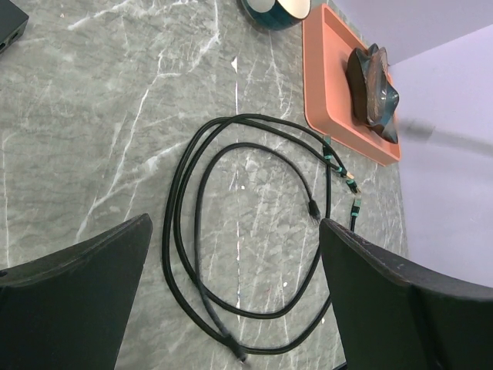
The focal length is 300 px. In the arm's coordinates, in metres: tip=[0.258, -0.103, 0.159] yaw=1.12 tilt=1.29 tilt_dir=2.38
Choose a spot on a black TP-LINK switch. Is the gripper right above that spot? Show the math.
Black TP-LINK switch: at (14, 18)
Where the gripper would land: (111, 240)
Gap right in the image ≈ -0.095 m
Gap up in the image ≈ 0.139 m
Image right, in the arm's axes = (cos(yaw), sin(yaw)) = (cos(1.12), sin(1.12)) = (0.436, 0.900)
Image up, in the arm's axes = (-sin(yaw), cos(yaw)) = (-0.900, 0.436)
Move = gap right * image right + gap up * image up = -0.095 * (0.436, 0.900) + 0.139 * (-0.900, 0.436) = (-0.167, -0.025) m
Goal = tip + move = (0.258, -0.103) + (-0.167, -0.025) = (0.091, -0.128) m
Length of the move = sqrt((-0.167)^2 + (-0.025)^2) = 0.169 m
Lined up (within 0.02 m)? 0.169 >= 0.02, so no
